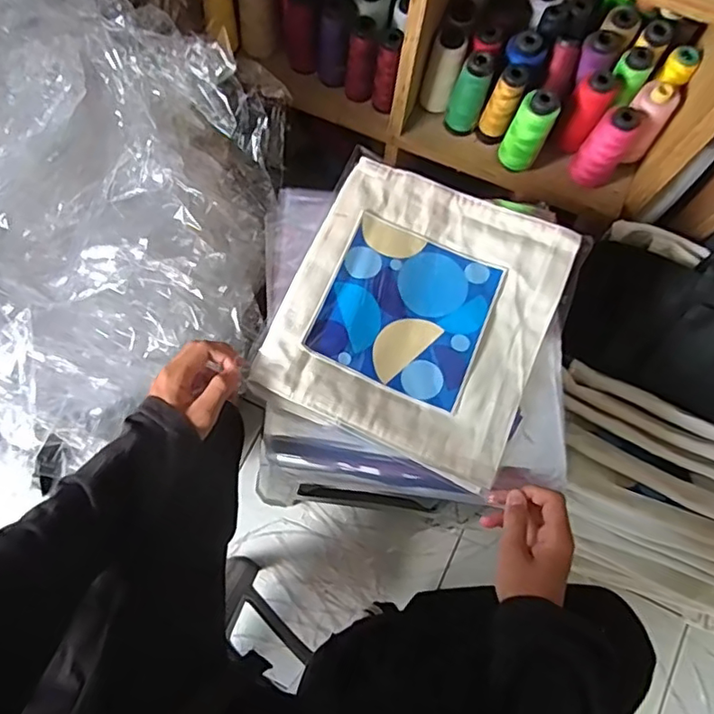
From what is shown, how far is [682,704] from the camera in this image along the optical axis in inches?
38.35

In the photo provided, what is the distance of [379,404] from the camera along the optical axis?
0.535 meters

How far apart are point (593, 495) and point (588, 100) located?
49.5 centimetres

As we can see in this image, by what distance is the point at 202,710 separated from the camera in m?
0.453

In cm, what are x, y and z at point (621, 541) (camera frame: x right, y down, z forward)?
(34.9, 24.6, 78.9)

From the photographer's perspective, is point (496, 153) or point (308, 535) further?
point (308, 535)

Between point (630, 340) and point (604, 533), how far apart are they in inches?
10.29

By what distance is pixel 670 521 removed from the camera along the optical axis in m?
0.746

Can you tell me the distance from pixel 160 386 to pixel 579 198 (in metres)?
0.630

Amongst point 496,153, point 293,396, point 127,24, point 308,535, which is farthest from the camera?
point 308,535

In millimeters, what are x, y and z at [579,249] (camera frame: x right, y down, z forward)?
(223, -107, 606)

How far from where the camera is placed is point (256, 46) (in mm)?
849

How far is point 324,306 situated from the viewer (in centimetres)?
55.5

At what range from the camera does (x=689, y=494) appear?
731 millimetres

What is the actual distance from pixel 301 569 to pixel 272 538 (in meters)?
0.073

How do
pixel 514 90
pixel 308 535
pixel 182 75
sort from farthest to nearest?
pixel 308 535, pixel 514 90, pixel 182 75

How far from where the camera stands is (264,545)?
3.264 feet

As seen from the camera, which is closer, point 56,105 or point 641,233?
point 56,105

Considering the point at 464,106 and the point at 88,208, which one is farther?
the point at 464,106

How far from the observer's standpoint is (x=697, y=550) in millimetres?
745

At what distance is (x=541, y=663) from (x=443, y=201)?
16.86 inches

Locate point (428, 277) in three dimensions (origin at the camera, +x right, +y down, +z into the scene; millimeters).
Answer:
(69, -78, 583)

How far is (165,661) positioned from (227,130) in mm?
544
